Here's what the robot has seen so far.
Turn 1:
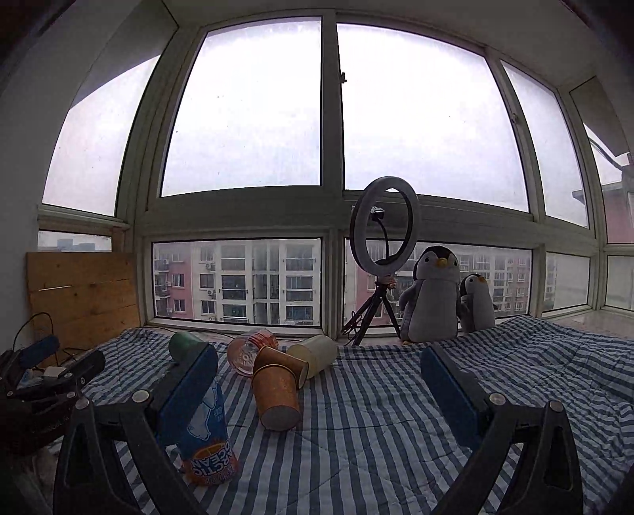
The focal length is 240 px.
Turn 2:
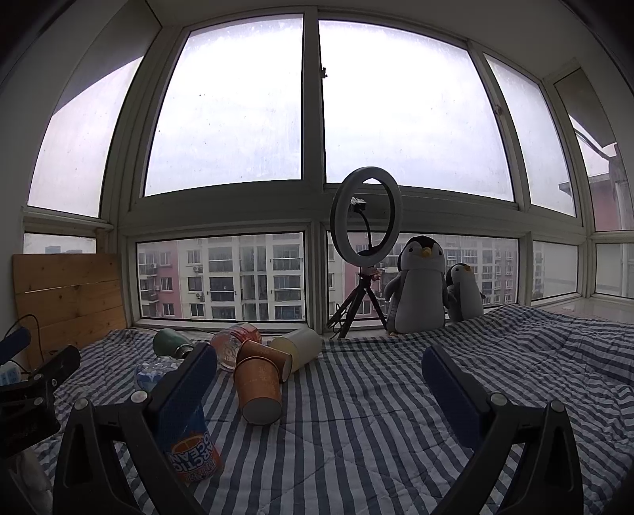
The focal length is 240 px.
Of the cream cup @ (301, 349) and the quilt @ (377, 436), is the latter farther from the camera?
no
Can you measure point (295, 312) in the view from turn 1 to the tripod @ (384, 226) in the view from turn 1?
15.7 in
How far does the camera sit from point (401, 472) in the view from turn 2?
7.1 in
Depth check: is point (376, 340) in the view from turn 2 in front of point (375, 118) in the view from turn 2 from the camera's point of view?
yes
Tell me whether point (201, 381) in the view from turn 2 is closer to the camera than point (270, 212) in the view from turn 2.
yes
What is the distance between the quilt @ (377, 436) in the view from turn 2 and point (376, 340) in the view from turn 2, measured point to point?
13.9 in
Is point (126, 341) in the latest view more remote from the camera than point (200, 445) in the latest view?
yes
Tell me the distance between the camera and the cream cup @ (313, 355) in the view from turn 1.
17.6 in
